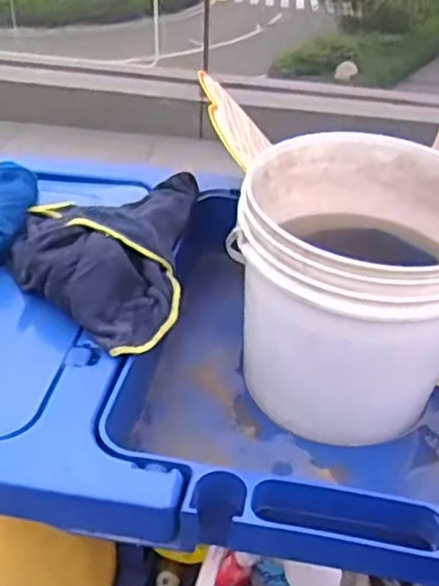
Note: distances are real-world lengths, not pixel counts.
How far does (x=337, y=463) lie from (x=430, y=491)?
0.083 metres

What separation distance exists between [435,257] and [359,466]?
8.13 inches

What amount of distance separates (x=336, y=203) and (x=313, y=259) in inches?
7.75

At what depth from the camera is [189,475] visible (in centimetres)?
48.0

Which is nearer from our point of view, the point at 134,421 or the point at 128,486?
the point at 128,486

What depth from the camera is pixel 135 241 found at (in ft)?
2.039

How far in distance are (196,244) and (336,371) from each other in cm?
29.2

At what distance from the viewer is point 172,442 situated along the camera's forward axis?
606 mm

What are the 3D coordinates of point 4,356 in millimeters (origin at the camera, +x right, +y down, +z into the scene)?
(-176, 55, 581)

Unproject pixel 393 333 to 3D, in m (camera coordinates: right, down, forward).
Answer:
(0.133, 0.032, 0.520)

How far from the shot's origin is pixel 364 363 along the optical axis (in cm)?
54.5

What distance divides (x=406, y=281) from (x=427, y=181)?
181mm

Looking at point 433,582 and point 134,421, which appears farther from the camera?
point 134,421

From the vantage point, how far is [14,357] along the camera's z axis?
57.9 centimetres

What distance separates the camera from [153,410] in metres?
0.630

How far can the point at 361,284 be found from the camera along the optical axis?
0.492 m

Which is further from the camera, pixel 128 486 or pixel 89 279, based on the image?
pixel 89 279

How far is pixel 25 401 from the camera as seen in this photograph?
0.544 meters

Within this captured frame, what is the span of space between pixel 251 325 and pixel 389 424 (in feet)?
0.502

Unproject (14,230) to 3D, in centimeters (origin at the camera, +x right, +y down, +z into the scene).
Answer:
(-18.4, -5.4, 65.2)

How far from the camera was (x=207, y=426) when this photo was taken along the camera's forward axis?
62.0 centimetres
